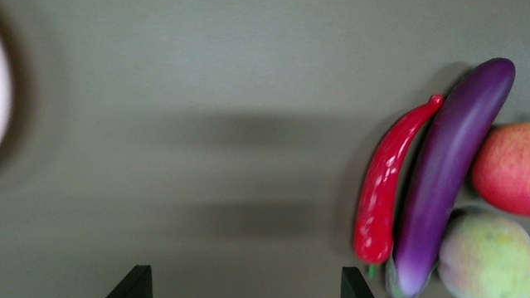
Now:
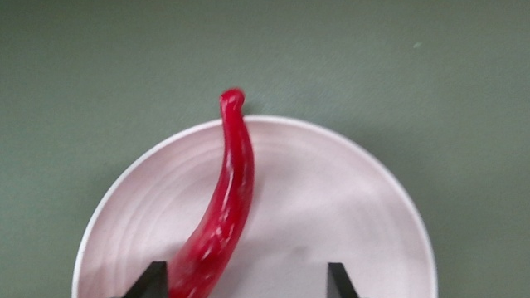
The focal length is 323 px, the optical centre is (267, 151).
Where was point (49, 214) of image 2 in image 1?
out of view
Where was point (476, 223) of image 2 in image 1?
[84, 92]
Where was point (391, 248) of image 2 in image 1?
out of view
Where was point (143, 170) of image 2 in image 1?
out of view
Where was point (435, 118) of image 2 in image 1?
out of view
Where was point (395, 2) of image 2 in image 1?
out of view
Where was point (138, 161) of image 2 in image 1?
out of view
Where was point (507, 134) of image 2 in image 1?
[124, 31]
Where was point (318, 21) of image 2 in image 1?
out of view
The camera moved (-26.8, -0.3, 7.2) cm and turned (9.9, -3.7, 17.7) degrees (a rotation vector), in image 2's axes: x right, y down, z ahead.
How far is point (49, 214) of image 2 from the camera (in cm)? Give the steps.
Match in image 1: out of view, so can't triangulate
Depth ≈ 19.6 cm
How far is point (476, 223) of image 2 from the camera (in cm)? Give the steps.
Match in image 1: (84, 92)
Lens distortion: small
With the camera's turn undone = (84, 92) rotated by (-9.9, 3.7, -17.7) degrees = (110, 202)
Shift in x = 110 − 476 = -366 px
Pixels from centre = 110 − 267 = -157 px
Depth = (focal length × move right − pixels from centre × move ahead) ÷ shift = (323 × (-26.8) − (-157) × 7.2) ÷ (-366) = (-8656.4 − (-1130.4)) ÷ (-366) = -7526 ÷ (-366) = 20.6 cm
